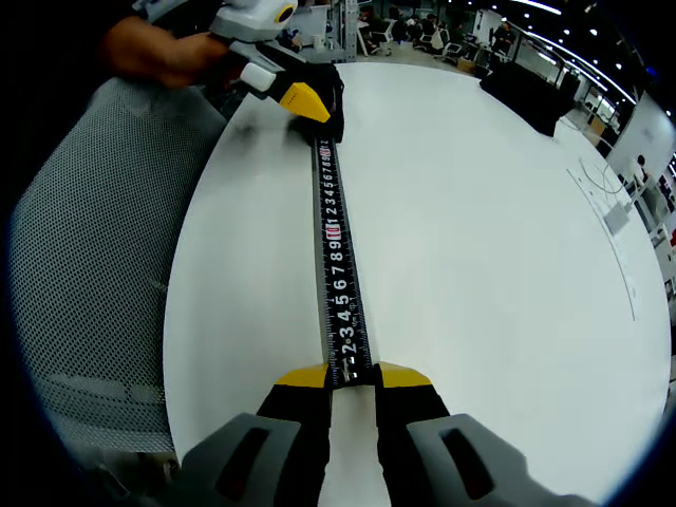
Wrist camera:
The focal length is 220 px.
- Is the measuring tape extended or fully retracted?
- The measuring tape is extended.
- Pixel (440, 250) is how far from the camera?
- Somewhere near 16.1 cm.
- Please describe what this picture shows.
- A gripper with yellow-tipped jaws holds the end of a black measuring tape extended across a white table, while a hand grasps another device at the far end, with an office area in the background.
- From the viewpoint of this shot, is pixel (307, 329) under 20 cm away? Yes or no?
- yes
